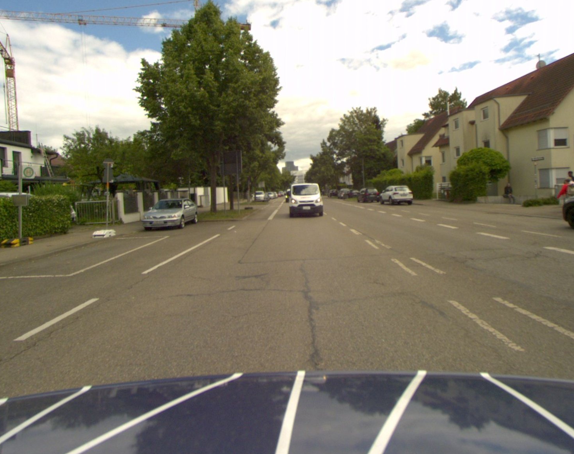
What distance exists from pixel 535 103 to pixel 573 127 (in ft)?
12.4

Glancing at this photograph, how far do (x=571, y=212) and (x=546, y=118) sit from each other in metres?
15.7

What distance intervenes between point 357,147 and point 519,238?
47.9 meters

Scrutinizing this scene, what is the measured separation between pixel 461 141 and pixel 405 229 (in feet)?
81.4

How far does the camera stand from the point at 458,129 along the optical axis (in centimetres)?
3398

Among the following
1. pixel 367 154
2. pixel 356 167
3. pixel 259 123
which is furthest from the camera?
pixel 356 167

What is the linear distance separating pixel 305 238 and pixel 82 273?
6.66 meters

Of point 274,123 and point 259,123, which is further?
point 274,123

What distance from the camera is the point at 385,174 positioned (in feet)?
168

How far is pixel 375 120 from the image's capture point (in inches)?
2347

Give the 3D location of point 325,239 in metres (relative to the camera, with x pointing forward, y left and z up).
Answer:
(11.98, -1.31, -0.39)

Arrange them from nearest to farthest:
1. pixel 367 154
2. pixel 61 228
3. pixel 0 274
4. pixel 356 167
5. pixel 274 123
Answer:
pixel 0 274 < pixel 61 228 < pixel 274 123 < pixel 367 154 < pixel 356 167

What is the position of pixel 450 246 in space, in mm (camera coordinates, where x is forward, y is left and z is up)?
(9812, -4562, -515)

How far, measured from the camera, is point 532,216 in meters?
16.1

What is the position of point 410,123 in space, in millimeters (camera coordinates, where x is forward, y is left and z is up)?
(58788, -21421, 17672)

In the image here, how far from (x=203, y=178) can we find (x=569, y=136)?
46582 millimetres

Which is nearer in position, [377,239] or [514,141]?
[377,239]

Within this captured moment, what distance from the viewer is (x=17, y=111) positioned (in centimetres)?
5877

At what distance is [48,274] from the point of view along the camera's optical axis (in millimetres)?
8425

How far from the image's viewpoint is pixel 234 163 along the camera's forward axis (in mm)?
23639

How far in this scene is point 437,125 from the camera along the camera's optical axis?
46587mm

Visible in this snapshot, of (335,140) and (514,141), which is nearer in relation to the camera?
(514,141)

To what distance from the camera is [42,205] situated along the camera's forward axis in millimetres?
13030
